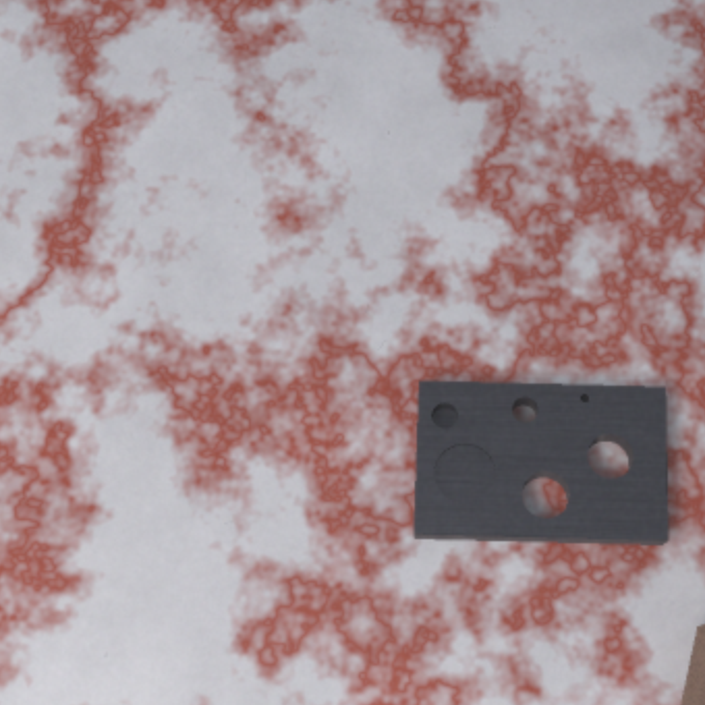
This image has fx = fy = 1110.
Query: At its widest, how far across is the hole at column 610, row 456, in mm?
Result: 25mm.
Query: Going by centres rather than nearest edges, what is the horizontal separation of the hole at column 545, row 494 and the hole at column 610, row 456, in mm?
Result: 41mm.
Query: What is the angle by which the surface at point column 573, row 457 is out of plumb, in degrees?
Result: 90 degrees.
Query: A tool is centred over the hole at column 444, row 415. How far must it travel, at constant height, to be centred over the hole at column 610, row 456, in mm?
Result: 92mm.
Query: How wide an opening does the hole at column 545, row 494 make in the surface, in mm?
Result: 26mm.
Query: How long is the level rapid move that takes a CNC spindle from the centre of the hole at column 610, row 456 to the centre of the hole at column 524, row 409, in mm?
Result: 52mm.
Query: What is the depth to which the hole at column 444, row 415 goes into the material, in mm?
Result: 10mm.
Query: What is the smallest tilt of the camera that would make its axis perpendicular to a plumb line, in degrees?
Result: 70 degrees.
